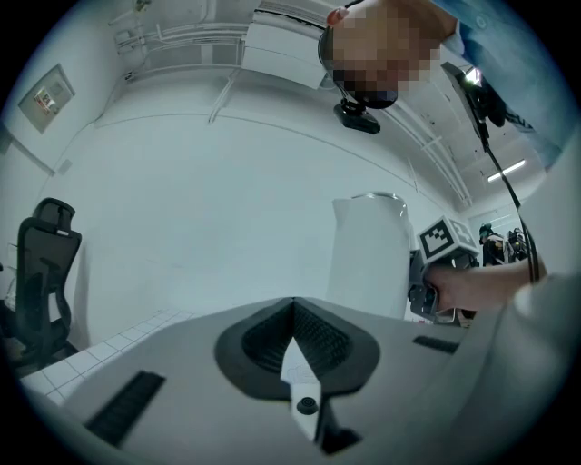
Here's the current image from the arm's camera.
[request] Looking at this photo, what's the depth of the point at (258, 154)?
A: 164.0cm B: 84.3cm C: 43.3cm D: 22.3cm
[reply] B
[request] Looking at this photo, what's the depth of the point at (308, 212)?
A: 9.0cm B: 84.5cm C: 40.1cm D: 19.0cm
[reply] B
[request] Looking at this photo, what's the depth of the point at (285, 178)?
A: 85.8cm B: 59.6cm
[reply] A
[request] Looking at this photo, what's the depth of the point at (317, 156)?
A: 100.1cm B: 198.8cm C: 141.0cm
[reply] A
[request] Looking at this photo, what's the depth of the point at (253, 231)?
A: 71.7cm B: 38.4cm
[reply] A
